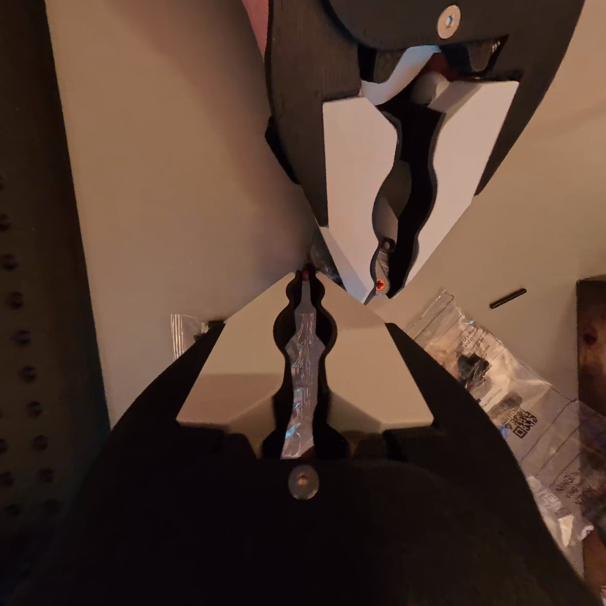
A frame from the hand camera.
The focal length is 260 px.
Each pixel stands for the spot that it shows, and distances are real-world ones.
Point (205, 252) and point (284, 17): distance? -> About 126 mm.
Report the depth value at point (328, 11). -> About 63 mm.
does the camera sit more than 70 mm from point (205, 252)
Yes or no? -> Yes.
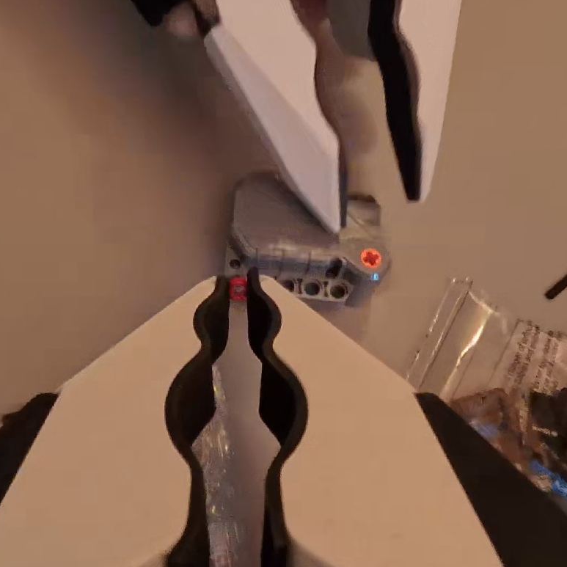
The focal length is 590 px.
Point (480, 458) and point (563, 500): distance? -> About 113 mm.
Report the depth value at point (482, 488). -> About 79 mm.
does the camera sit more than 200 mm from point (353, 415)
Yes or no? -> No.
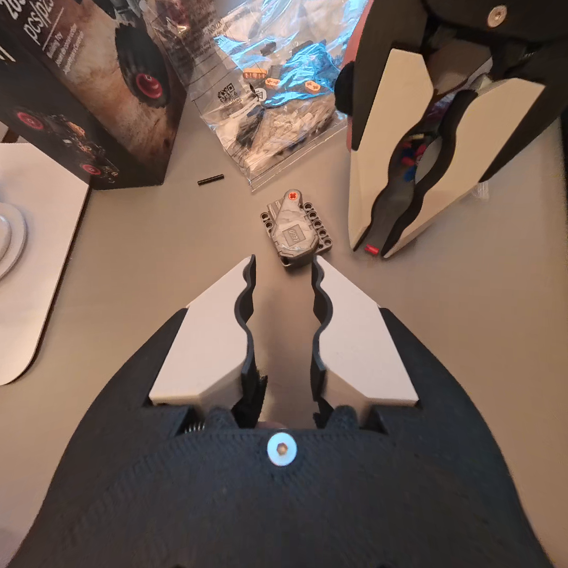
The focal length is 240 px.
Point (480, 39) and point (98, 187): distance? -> About 284 mm.
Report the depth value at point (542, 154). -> About 180 mm.
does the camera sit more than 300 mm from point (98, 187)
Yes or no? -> No.
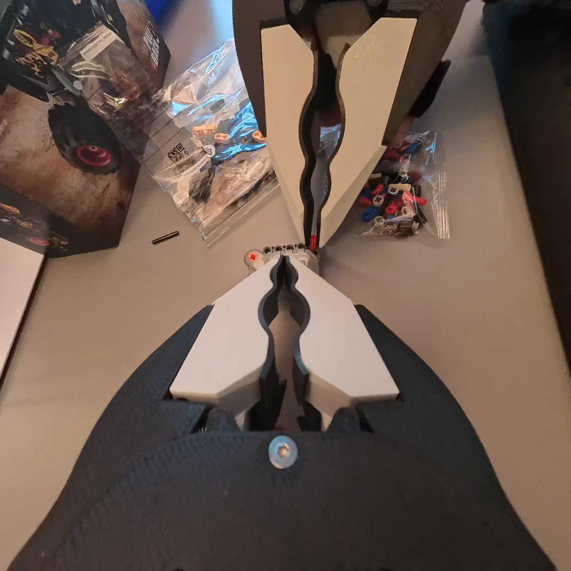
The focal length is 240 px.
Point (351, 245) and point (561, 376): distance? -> About 137 mm.
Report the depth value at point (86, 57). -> About 162 mm.
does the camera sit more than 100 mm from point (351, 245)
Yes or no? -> Yes.
